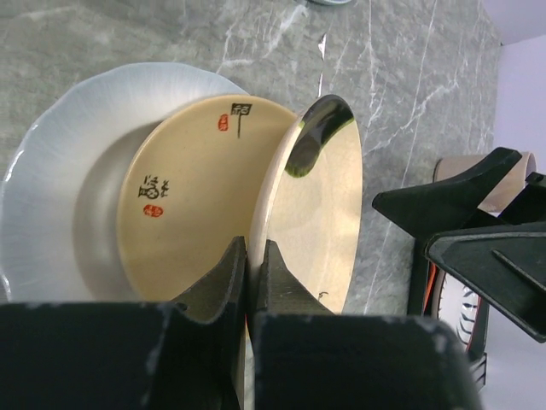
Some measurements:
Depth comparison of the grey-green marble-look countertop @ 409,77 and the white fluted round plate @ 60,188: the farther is the grey-green marble-look countertop.
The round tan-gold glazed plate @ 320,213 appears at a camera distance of 0.21 m.
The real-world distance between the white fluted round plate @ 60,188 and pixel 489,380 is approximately 0.92 m.
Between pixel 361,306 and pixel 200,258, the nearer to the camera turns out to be pixel 200,258.
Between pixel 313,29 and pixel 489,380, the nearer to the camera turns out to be pixel 313,29.
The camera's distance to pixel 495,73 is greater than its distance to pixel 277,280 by 0.62 m.
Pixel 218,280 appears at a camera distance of 0.09 m.
